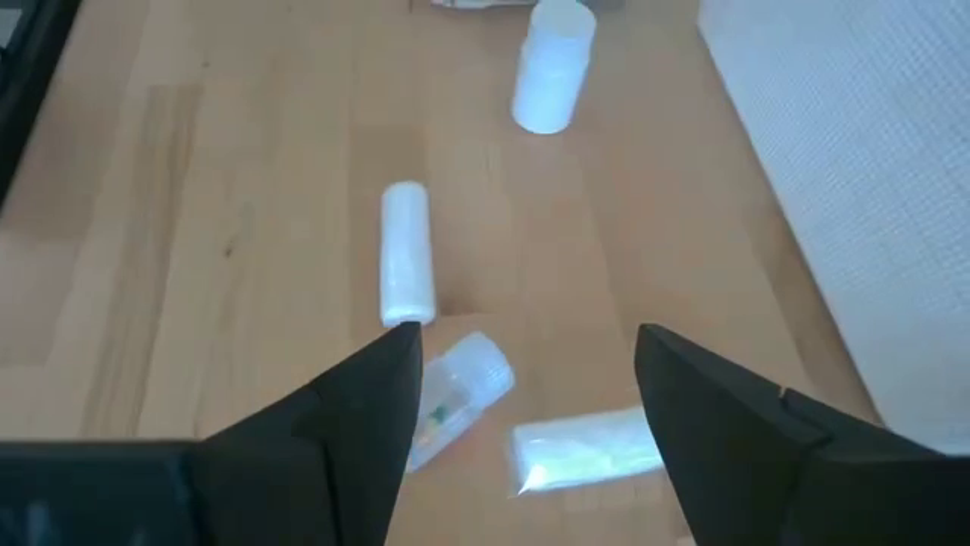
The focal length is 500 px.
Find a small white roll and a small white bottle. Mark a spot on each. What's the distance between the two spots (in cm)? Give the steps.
Small white roll: at (405, 226), depth ≈ 25.3 cm
Small white bottle: at (553, 59), depth ≈ 26.7 cm
Offset in the image plane ≈ 12.0 cm
Depth offset = 26.7 − 25.3 = 1.4 cm
Total distance = √(offset in the image plane² + depth offset²) = √(12.0² + 1.4²) = 12.1 cm
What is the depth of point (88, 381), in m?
0.223
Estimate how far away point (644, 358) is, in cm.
10.2
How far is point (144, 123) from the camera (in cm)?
29.4
